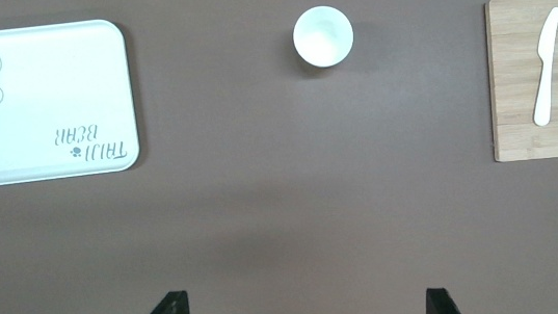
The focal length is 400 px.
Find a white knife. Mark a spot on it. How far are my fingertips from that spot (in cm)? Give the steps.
Where the fingertips would meet: pixel (307, 296), depth ≈ 16.4 cm
White knife: pixel (547, 38), depth ≈ 59.0 cm
Forward = object depth − fingertip depth = 59.0 − 16.4 = 42.6 cm
Right of the fingertips ≈ 32.6 cm
Down from the fingertips ≈ -22.4 cm
Straight-line distance = √(forward² + right² + down²) = √(42.6² + 32.6² + (-22.4)²) = 58.1 cm
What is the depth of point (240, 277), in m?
0.61
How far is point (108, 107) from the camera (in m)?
0.59
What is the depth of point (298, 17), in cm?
59.2
